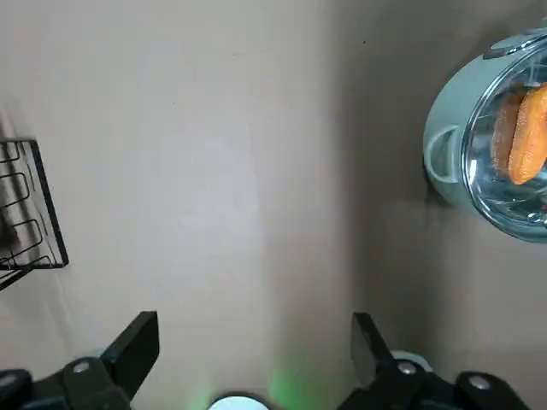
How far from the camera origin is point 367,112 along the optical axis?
511 mm

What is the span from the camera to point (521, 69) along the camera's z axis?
36.7 cm

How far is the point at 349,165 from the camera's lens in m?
0.536

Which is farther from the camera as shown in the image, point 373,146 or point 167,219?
point 167,219

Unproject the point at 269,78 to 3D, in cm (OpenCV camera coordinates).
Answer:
(-0.8, -19.9, 50.1)

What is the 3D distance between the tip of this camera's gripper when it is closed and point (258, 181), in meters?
0.404

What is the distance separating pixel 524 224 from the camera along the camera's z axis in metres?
0.435

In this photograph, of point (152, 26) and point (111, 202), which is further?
point (111, 202)

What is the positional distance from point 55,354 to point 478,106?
84.5cm

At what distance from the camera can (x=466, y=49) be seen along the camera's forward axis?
0.480 metres

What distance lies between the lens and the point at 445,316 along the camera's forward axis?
61.1cm

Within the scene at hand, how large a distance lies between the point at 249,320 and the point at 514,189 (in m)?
0.486

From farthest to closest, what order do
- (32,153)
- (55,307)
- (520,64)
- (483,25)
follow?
(55,307)
(32,153)
(483,25)
(520,64)

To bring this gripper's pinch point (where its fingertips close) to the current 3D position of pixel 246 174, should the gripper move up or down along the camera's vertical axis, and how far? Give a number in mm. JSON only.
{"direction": "up", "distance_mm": 108}

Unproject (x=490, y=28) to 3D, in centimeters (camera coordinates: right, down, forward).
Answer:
(30.9, -26.1, 47.2)

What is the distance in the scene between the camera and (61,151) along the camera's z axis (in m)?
0.543

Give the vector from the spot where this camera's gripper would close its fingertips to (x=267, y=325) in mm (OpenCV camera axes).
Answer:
(-7, 168, 472)

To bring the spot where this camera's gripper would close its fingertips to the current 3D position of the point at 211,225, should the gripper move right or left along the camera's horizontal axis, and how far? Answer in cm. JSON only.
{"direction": "left", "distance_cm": 10.1}

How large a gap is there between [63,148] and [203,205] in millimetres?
247

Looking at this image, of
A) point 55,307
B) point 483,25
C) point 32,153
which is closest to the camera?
point 483,25

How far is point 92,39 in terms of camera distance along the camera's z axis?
19.38 inches

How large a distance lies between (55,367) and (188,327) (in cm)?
30.3

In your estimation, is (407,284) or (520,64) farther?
(407,284)

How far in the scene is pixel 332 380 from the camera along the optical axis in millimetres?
662

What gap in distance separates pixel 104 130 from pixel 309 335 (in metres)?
0.512

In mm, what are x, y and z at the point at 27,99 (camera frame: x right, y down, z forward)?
(-391, -175, 520)

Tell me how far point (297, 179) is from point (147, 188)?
0.253 m
